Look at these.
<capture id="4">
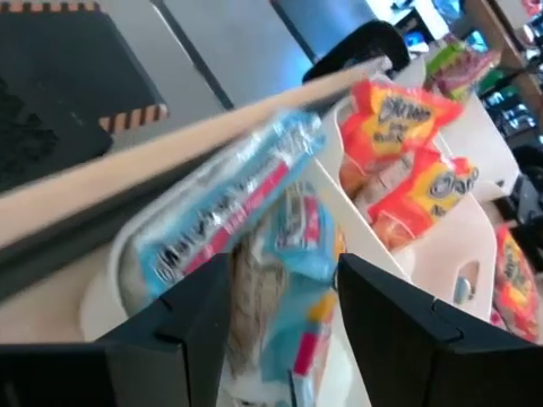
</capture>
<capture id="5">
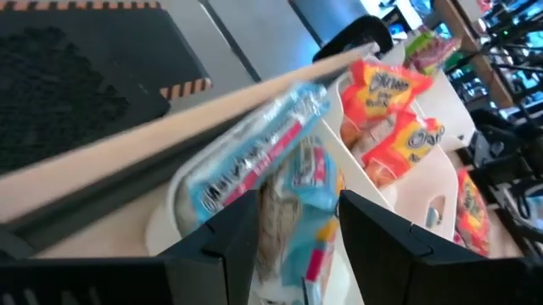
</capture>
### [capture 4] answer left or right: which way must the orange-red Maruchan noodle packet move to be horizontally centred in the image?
left

